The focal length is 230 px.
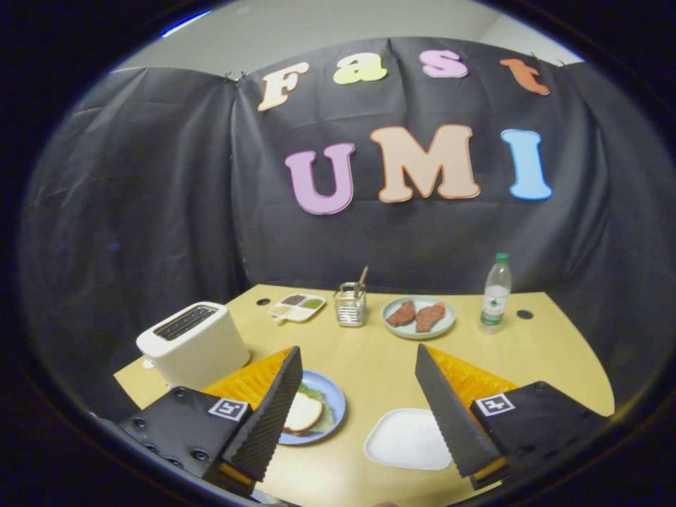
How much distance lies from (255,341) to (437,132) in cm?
90.0

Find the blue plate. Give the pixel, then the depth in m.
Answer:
(336, 405), 0.315 m

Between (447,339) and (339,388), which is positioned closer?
(339,388)

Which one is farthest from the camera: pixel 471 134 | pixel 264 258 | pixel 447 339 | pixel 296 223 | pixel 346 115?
pixel 264 258

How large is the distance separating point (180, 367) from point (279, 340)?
12.05 inches

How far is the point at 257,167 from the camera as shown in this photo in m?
0.920

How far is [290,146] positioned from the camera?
821mm

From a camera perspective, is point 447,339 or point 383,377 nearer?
point 383,377

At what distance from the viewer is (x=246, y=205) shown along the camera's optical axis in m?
0.992

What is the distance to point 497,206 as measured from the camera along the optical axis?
23.12 inches

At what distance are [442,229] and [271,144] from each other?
0.779 meters

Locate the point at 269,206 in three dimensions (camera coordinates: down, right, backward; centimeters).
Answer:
(-23.0, -29.6, -94.3)

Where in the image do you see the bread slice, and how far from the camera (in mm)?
(301, 412), 290 mm

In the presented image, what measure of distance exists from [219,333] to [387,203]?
64.9 cm

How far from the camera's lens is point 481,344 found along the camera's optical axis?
413mm

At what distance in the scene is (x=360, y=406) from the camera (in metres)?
0.319

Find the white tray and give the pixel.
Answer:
(405, 441)

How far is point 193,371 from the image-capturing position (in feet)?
1.036

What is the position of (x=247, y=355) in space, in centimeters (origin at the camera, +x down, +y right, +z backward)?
(27.7, -22.6, -47.9)

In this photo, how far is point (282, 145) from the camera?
0.834m
